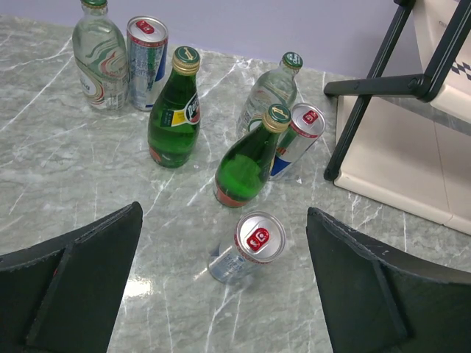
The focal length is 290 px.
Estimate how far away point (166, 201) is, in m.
0.409
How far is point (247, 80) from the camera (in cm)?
57.1
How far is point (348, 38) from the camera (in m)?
0.592
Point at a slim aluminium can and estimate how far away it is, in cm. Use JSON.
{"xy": [306, 128], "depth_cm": 36.6}
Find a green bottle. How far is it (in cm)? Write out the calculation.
Pixel: (174, 119)
Endpoints: (154, 105), (199, 108)
Apparent size = √((199 - 154)² + (108 - 105)²) = 45 px
Actual size ≈ 5.3 cm
Depth = focal length × actual size / apparent size = 290 × 5.3 / 45 = 34.2 cm
